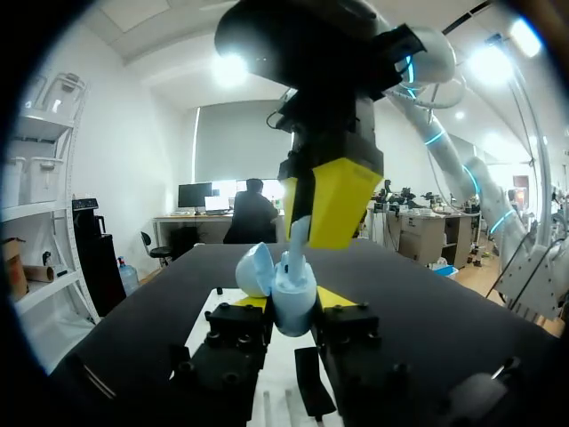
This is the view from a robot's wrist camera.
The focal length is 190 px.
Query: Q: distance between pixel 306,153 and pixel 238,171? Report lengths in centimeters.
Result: around 269 centimeters
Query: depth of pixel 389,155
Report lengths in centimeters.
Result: around 263 centimeters
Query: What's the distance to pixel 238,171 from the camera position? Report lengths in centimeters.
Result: around 259 centimeters
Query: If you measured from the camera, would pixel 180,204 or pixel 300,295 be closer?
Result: pixel 300,295
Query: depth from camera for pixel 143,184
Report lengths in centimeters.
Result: around 168 centimeters
